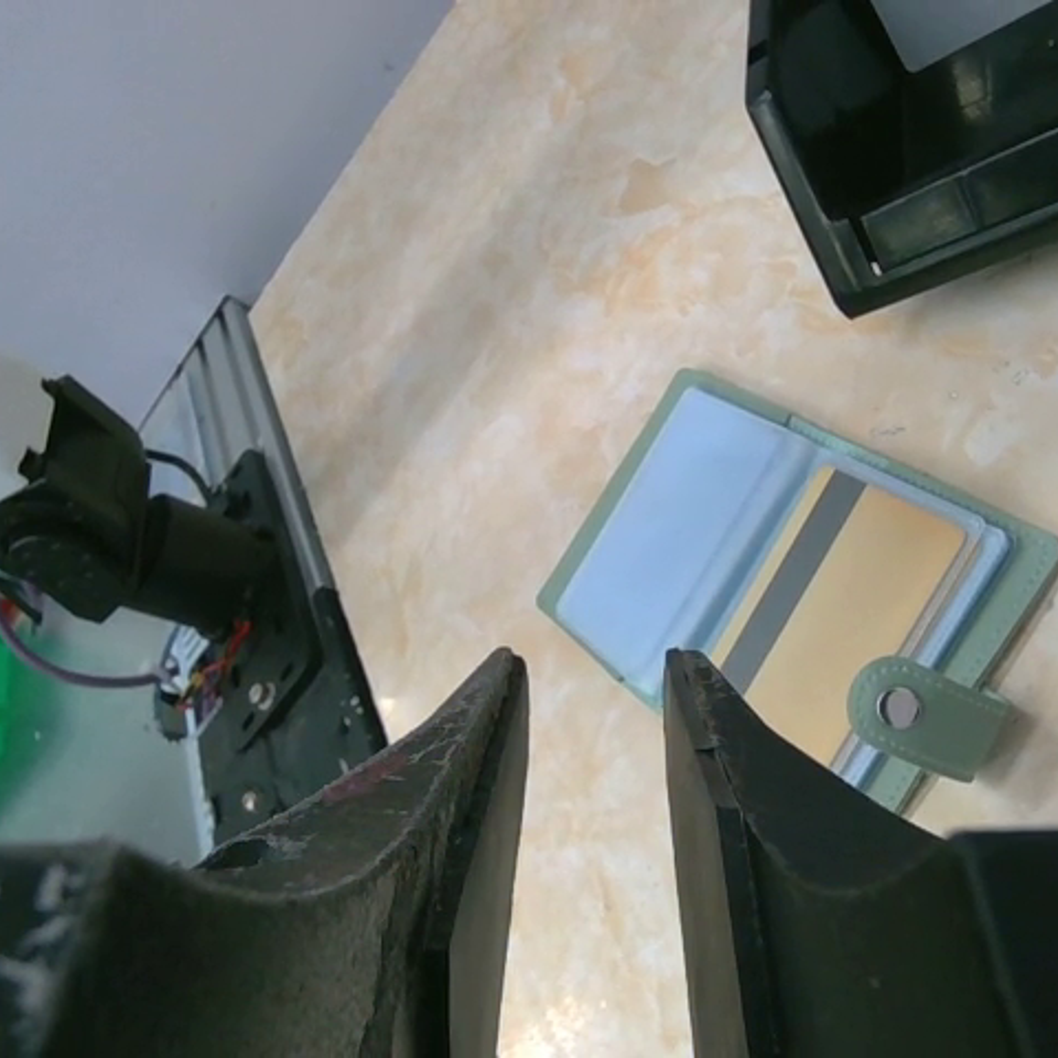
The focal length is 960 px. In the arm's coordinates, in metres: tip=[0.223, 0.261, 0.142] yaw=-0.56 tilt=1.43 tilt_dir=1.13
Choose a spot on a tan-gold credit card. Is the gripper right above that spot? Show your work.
Tan-gold credit card: pixel (854, 567)
Where the gripper would land: (943, 818)
Offset right in the image ≈ -0.009 m
Offset up in the image ≈ 0.067 m
Image right, in the arm's axes = (cos(yaw), sin(yaw)) = (cos(-0.56), sin(-0.56)) = (0.847, -0.531)
Image up, in the arm's axes = (-sin(yaw), cos(yaw)) = (0.531, 0.847)
Move = offset right * image right + offset up * image up = -0.009 * (0.847, -0.531) + 0.067 * (0.531, 0.847) = (0.028, 0.062) m
New position = tip + move = (0.223, 0.261) + (0.028, 0.062) = (0.251, 0.323) m
Distance to move = sqrt(0.028^2 + 0.062^2) = 0.068 m
Lined up (within 0.02 m)? 0.068 >= 0.02, so no
